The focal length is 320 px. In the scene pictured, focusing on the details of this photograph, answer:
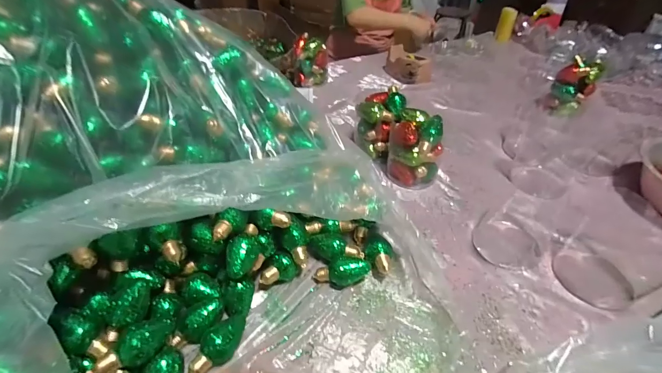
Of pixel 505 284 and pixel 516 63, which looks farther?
pixel 516 63

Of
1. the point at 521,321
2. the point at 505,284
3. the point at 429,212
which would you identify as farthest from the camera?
the point at 429,212

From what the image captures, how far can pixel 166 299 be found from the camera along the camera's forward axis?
1.666ft

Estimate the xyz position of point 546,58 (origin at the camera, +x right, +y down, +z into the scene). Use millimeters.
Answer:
(956, -569, 1430)

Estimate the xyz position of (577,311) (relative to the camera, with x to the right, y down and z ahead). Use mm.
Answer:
(413, 209, 541)

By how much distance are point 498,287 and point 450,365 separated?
180 mm

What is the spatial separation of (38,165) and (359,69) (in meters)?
1.12

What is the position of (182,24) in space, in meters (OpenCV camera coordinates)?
(-0.260, -0.284, 0.567)

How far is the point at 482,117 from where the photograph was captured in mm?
1082

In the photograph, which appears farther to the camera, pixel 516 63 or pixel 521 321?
pixel 516 63

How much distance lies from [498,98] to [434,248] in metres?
0.80

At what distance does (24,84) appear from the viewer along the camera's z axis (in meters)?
0.42

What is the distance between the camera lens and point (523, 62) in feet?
4.47

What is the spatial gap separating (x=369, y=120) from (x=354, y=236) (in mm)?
317

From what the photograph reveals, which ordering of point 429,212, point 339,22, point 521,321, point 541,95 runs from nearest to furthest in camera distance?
point 521,321 → point 429,212 → point 541,95 → point 339,22

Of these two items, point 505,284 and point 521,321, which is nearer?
point 521,321

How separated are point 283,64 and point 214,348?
115.2cm

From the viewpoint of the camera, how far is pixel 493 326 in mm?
524

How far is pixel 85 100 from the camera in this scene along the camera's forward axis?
45.1 centimetres

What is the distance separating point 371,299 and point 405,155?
13.25 inches

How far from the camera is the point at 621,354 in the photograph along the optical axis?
419 millimetres

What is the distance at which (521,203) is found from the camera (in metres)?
0.73

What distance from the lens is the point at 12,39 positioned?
447 millimetres
